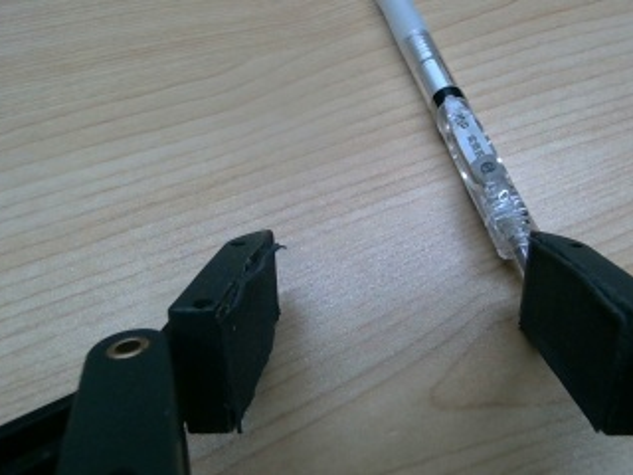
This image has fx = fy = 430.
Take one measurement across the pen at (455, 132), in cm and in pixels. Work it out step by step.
True size ≈ 1.1 cm
Edge pixels: (443, 139), (477, 123)
Size in the image = √((477 − 443)² + (139 − 123)²) = 38 px
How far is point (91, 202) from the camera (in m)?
0.123
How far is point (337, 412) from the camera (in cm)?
9.5
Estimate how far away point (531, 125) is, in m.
0.138
